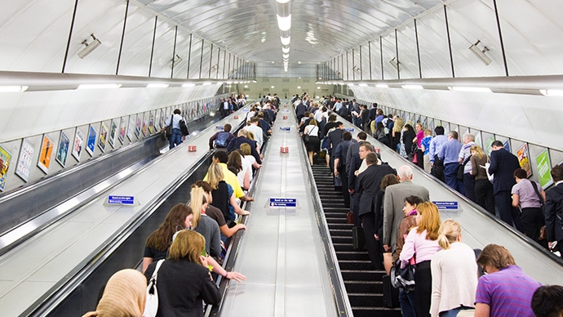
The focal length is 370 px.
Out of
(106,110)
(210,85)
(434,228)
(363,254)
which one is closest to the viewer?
(434,228)

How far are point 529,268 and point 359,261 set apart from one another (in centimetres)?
268

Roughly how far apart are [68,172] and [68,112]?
1860 millimetres

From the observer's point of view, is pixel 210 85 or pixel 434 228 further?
pixel 210 85

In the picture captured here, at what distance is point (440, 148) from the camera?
1020cm

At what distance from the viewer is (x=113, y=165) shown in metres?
14.3

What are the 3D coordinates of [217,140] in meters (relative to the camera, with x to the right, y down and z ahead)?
(-1.73, -0.50, 9.86)

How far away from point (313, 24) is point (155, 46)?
9560 mm

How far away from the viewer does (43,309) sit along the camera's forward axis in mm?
3698

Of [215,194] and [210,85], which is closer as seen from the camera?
[215,194]

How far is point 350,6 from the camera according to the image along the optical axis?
13098 millimetres

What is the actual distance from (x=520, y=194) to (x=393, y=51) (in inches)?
418

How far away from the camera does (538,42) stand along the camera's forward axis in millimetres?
7034

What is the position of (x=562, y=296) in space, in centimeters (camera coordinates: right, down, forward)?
(181, 89, 238)

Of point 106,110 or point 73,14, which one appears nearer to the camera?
point 73,14

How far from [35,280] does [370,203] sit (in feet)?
15.8

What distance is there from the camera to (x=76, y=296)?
431 centimetres

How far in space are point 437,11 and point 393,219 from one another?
22.4 feet

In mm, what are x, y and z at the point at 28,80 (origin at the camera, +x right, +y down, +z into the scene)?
(-3236, -997, 4634)

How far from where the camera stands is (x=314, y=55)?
37988 millimetres

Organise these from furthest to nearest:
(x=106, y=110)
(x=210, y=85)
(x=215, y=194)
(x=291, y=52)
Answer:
(x=291, y=52) → (x=210, y=85) → (x=106, y=110) → (x=215, y=194)

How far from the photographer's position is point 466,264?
3353 mm

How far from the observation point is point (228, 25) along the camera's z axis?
57.4ft
